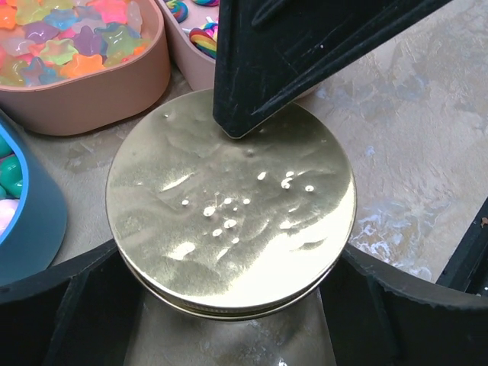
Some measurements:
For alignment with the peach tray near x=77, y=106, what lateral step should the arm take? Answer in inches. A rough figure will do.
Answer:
3 inches left.
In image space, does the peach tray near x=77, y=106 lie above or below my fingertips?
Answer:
Above.
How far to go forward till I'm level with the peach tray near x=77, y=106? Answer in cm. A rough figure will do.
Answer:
About 5 centimetres.
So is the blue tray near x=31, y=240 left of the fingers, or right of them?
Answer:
Left.
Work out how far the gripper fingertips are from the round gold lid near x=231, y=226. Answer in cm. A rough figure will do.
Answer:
About 6 centimetres.
